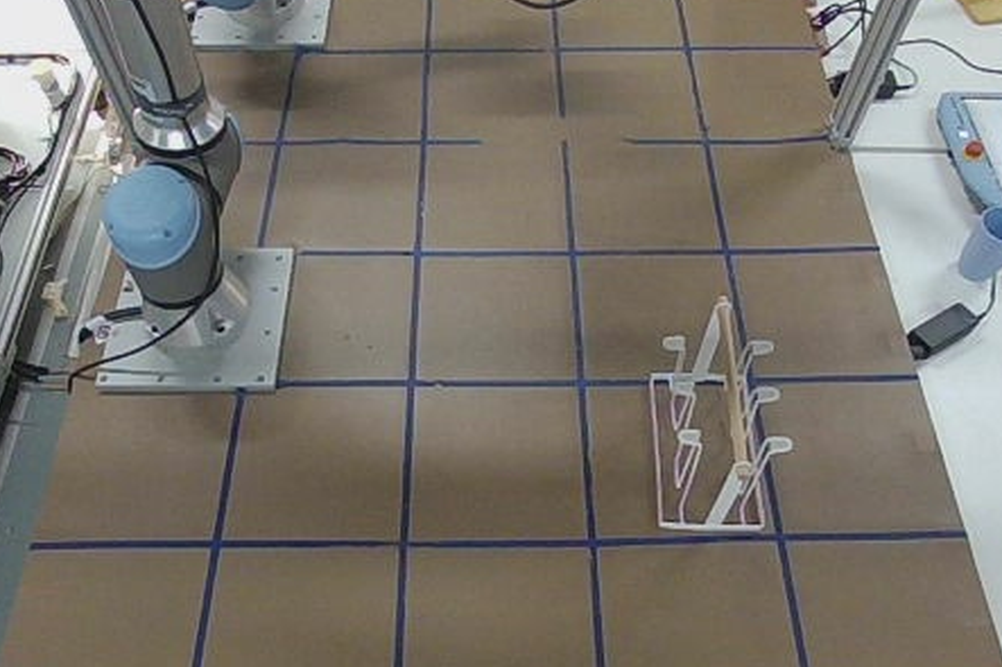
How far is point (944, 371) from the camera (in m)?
1.279
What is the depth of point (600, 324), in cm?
123.2
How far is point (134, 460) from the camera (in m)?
1.124
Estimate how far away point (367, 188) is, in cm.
137.0
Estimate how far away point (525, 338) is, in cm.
122.3
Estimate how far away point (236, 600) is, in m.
1.030
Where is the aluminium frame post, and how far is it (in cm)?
(876, 66), 126.4 cm
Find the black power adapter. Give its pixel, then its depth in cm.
(957, 322), 130.3 cm
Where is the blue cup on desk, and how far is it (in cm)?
(998, 234), 130.7 cm
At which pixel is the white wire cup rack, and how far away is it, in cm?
(709, 462), 111.7 cm
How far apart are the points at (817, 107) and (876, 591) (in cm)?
87.2
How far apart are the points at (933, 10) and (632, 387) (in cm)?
119.9
